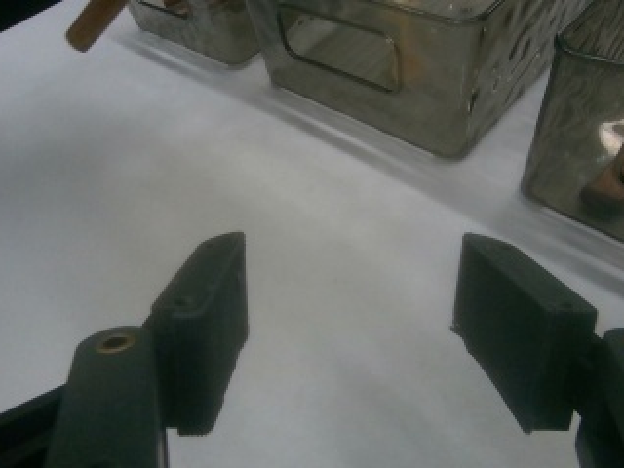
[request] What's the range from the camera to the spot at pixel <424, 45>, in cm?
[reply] 17.9 cm
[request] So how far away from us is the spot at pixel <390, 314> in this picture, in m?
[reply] 0.180 m
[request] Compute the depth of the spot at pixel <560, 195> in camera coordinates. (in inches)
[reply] 7.2 in
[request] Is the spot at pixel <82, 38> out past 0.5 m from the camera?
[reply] no
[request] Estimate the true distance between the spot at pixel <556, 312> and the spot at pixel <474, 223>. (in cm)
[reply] 13.7 cm
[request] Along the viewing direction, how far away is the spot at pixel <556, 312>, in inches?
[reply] 2.7 in
